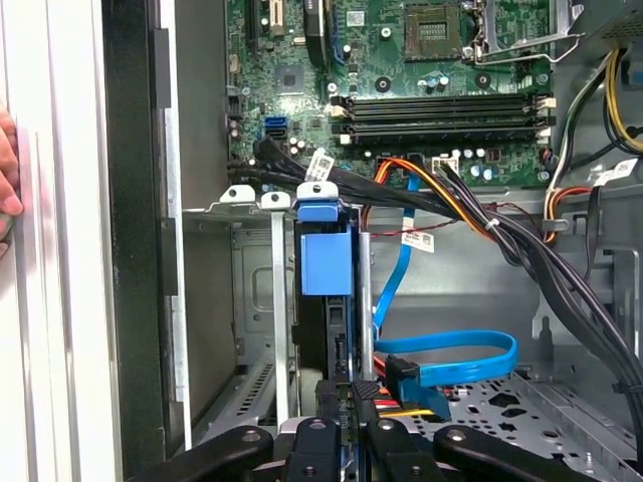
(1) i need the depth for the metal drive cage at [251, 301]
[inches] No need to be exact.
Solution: about 13 inches
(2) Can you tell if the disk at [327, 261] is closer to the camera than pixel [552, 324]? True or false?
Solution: true
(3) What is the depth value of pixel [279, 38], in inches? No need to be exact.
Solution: about 12 inches
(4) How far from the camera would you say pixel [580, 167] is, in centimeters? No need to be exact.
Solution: about 30 centimeters
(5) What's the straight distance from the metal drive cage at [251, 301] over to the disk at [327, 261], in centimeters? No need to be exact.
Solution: about 17 centimeters
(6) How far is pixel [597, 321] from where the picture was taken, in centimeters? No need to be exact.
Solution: about 21 centimeters
